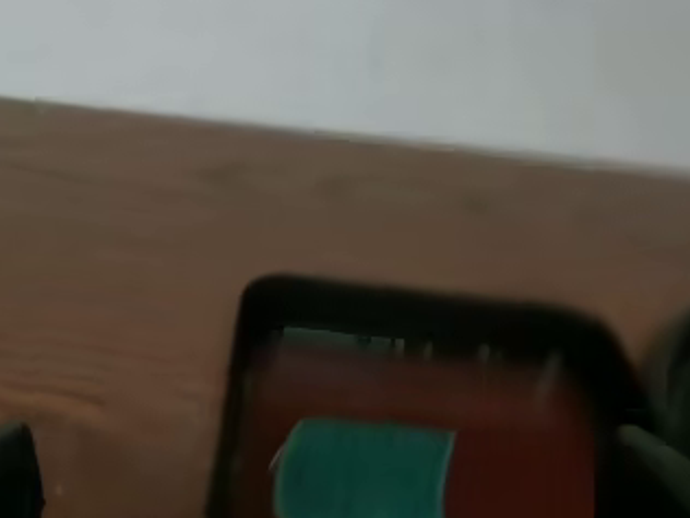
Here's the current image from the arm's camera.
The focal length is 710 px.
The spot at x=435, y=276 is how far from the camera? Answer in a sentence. The spot at x=435, y=276 has a depth from the camera of 44.8 centimetres.
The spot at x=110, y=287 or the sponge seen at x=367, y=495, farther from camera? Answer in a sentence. For the spot at x=110, y=287 versus the sponge seen at x=367, y=495, the deeper object is the spot at x=110, y=287.
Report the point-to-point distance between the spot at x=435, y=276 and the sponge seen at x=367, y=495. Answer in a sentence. The vector from the spot at x=435, y=276 to the sponge seen at x=367, y=495 has a length of 17.9 centimetres.
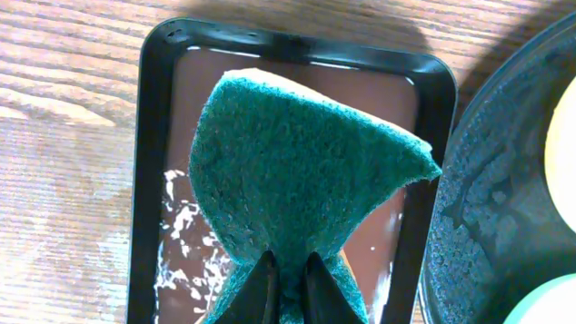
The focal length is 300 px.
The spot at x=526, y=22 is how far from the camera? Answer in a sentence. The spot at x=526, y=22 has a depth from the camera of 21.2 centimetres.
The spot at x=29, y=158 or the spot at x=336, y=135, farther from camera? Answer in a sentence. For the spot at x=29, y=158 versus the spot at x=336, y=135, the deeper object is the spot at x=29, y=158.
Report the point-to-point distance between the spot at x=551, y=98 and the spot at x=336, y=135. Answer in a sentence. The vector from the spot at x=551, y=98 to the spot at x=336, y=135 has a length of 22.8 centimetres.
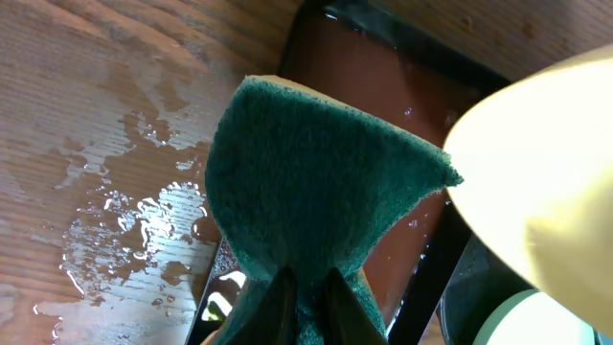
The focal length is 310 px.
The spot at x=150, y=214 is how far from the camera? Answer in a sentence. The spot at x=150, y=214 has a depth from the camera of 21.8 centimetres.
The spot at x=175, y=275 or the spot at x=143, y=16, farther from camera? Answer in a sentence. For the spot at x=175, y=275 versus the spot at x=143, y=16, the deeper object is the spot at x=175, y=275.
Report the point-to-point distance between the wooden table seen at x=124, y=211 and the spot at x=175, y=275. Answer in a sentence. The vector from the wooden table seen at x=124, y=211 to the spot at x=175, y=275 has a length of 6.1 centimetres.
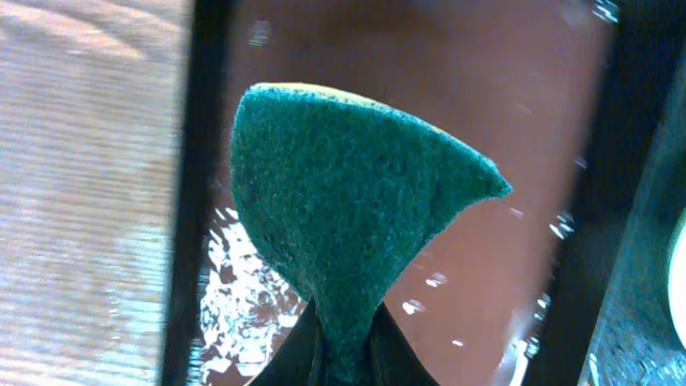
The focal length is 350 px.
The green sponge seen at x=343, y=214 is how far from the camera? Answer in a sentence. The green sponge seen at x=343, y=214 has a depth from the camera of 8.0 centimetres.
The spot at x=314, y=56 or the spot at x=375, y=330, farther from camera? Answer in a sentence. For the spot at x=314, y=56 versus the spot at x=375, y=330, the deeper object is the spot at x=314, y=56.
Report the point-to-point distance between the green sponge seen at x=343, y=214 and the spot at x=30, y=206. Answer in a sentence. The vector from the green sponge seen at x=343, y=214 to the spot at x=30, y=206 has a length of 17.9 centimetres.
